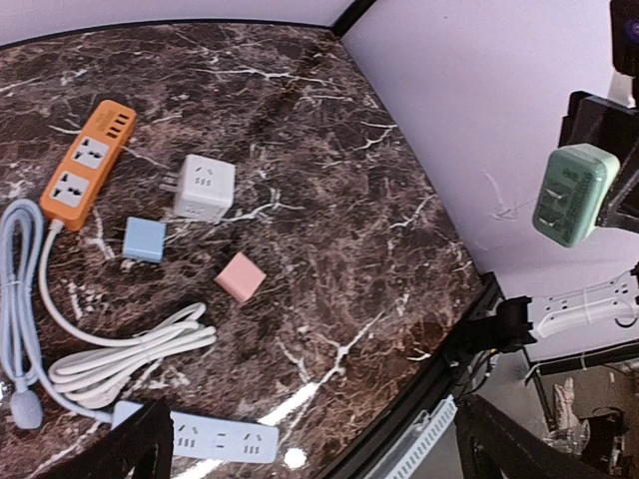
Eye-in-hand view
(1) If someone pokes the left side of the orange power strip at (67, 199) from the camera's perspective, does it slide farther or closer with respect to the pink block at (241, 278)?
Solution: Closer
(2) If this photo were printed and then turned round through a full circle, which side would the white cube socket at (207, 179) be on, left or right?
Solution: Left
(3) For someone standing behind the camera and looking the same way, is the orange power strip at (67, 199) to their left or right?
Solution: Left
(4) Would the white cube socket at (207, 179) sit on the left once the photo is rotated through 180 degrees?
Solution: No
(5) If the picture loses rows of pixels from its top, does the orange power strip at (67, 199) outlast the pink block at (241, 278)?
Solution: No
